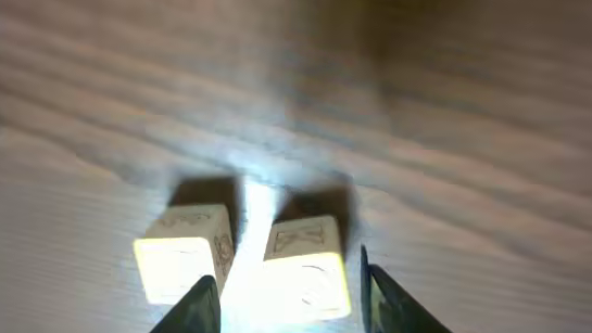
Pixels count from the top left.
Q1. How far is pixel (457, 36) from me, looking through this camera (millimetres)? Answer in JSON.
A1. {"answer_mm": 134}

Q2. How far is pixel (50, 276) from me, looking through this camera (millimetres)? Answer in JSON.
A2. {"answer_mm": 179}

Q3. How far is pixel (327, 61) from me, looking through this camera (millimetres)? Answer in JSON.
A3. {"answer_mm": 139}

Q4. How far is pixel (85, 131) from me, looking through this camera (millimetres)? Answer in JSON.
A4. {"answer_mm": 153}

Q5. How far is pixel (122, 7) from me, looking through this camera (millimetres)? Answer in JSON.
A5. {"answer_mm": 136}

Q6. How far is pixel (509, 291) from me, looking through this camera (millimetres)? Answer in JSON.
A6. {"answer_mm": 167}

